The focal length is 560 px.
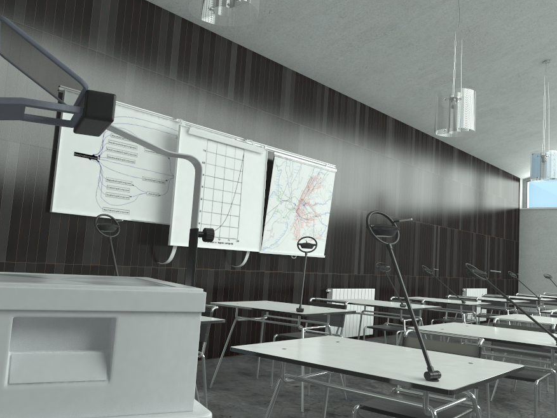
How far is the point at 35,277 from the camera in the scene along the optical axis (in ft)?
4.42

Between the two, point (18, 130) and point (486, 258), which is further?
point (486, 258)

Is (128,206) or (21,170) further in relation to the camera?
(128,206)

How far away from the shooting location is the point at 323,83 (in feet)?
23.4

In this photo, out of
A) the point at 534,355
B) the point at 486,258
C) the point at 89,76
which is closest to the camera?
the point at 534,355

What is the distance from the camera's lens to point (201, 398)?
402cm

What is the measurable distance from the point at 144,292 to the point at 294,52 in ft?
18.2

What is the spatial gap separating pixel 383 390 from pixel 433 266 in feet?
17.1

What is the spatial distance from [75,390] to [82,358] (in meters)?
0.06

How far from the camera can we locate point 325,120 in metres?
7.17

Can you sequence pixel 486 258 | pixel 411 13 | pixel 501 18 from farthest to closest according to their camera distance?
pixel 486 258
pixel 501 18
pixel 411 13

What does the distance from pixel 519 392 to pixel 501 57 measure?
4.35 metres

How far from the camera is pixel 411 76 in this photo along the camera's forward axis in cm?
737

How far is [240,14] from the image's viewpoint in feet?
10.1

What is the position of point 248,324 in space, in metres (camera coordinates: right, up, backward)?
(-0.32, -1.23, -5.99)

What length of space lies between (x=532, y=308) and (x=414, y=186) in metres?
5.77

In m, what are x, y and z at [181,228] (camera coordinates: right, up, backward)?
(-0.86, -0.17, -4.99)

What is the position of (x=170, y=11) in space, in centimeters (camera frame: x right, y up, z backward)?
(-102, 186, -530)

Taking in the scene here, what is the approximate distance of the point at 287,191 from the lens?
6.31 m

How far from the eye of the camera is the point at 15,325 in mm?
1098

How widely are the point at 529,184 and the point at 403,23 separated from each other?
8.63 meters

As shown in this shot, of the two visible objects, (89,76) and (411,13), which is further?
(411,13)

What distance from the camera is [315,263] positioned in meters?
6.91
